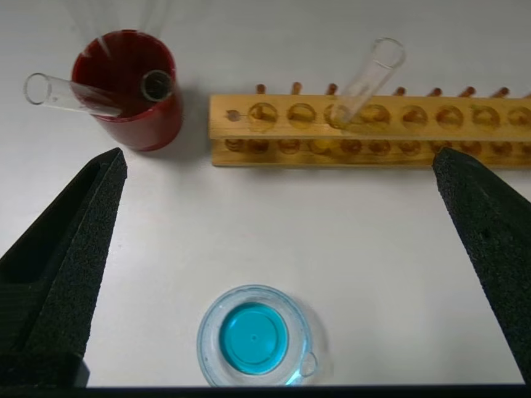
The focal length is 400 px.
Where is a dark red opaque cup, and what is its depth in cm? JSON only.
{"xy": [146, 125], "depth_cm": 32.6}
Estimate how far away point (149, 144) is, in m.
0.37
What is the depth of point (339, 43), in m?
0.43
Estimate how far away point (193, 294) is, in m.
0.36
